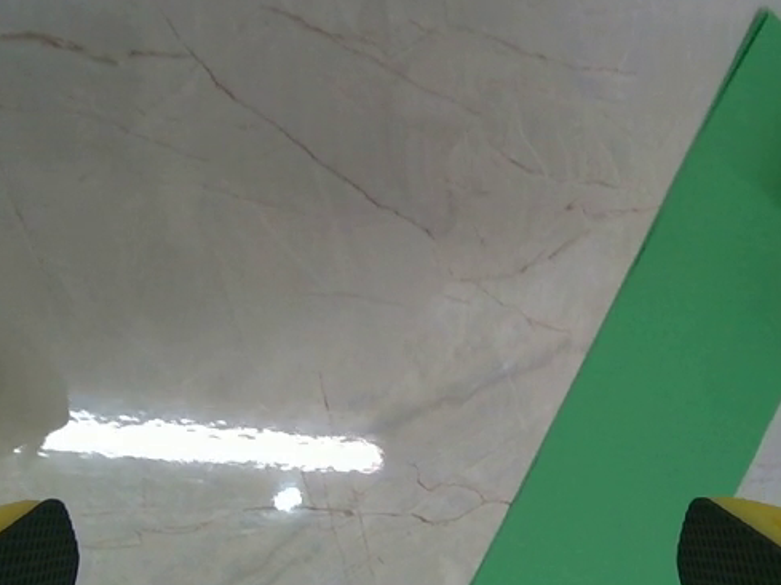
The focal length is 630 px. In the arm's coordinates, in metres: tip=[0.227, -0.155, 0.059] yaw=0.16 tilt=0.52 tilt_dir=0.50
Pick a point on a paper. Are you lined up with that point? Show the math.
Paper: at (682, 390)
Spot straight below the gripper: (272, 411)
Error right in the picture ≈ 0.130 m
Error up in the picture ≈ -0.024 m (as if seen from straight overhead; perspective puts the point's pixel above the landing spot)
Picture right, in the arm's axes = (cos(yaw), sin(yaw)) = (cos(0.16), sin(0.16)) = (0.987, 0.159)
Picture up, in the arm's axes = (-sin(yaw), cos(yaw)) = (-0.159, 0.987)
Move = error right × picture right + error up × picture up = 0.130 × (0.987, 0.159) + (-0.024) × (-0.159, 0.987) = (0.132, -0.003) m
New position = tip + move = (0.227, -0.155) + (0.132, -0.003) = (0.359, -0.158) m
Length of the move = √(0.132² + (-0.003)²) = 0.132 m
Lined up (within 0.02 m)? 0.132 ≥ 0.02, so no
